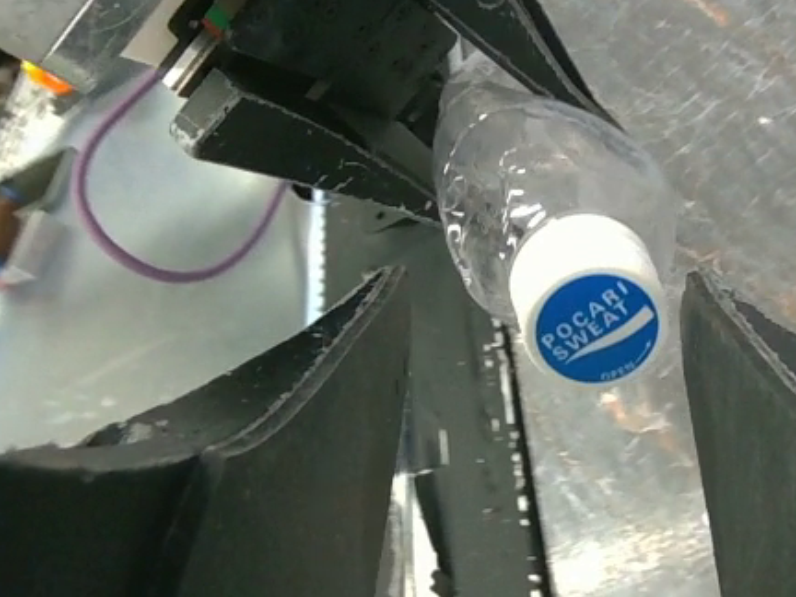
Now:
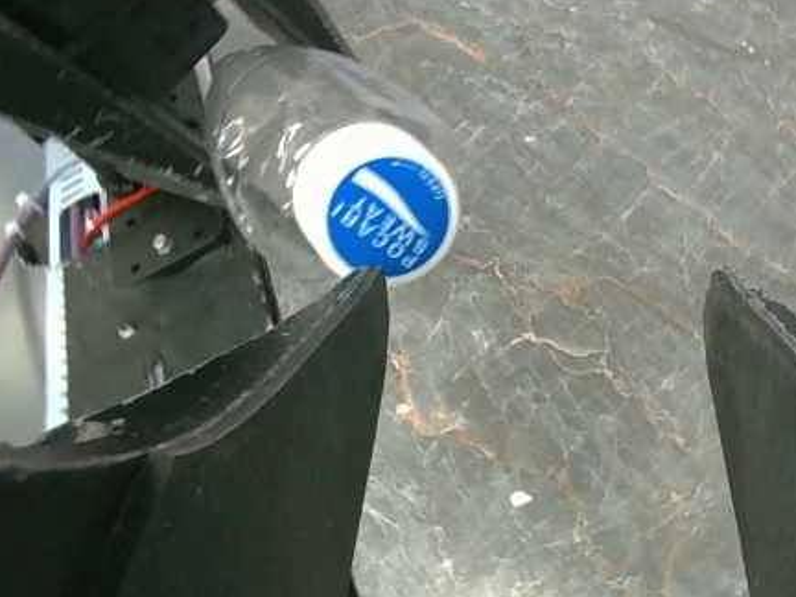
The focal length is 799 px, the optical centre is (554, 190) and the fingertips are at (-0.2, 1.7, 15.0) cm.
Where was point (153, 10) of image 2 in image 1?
[389, 40]
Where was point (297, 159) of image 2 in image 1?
[512, 245]
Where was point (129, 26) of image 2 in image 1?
[368, 60]
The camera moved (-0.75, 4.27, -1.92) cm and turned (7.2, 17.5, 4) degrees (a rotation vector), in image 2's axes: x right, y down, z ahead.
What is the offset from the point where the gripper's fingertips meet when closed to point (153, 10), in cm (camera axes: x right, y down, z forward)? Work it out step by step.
In image 1: (389, 40)
Lens distortion: small
With the camera's turn undone = (389, 40) rotated by (-7.2, -17.5, -4) degrees = (105, 153)
Shift in y = 153 - 10 = 143 px
Pixels from centre = 153 - 190 = -37 px
Depth = (focal length * move down - pixels from centre * move ahead) / shift = (799 * 4.27 - (-37) * (-1.92)) / 143 = (3411.73 - 71.04) / 143 = 3340.69 / 143 = 23.4 cm
Right of the camera = (x - centre x) * depth / focal length = (153 - 554) * 23.4 / 799 = -11.7 cm
Down from the camera = (y - centre y) * depth / focal length = (10 - 190) * 23.4 / 799 = -5.3 cm
Offset = (right, down, depth) - fingertips = (-11.7, -5.3, 23.4) - (-0.2, 1.7, 15.0) = (-11.5, -7.0, 8.4) cm
Between the fingers? no
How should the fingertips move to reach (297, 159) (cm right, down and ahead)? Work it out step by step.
In image 1: (512, 245)
Lens distortion: small
With the camera's turn undone = (512, 245) rotated by (-7.2, -17.5, -4) degrees = (260, 367)
Shift in y = 367 - 159 = 208 px
Pixels from centre = 367 - 190 = 177 px
Depth = (focal length * move down - pixels from centre * move ahead) / shift = (799 * 4.27 - 177 * (-1.92)) / 208 = (3411.73 - (-339.84)) / 208 = 3751.57 / 208 = 18.0 cm
Right of the camera = (x - centre x) * depth / focal length = (297 - 554) * 18.0 / 799 = -5.8 cm
Down from the camera = (y - centre y) * depth / focal length = (159 - 190) * 18.0 / 799 = -0.7 cm
Offset = (right, down, depth) - fingertips = (-5.8, -0.7, 18.0) - (-0.2, 1.7, 15.0) = (-5.6, -2.4, 3.0) cm
Between the fingers? no
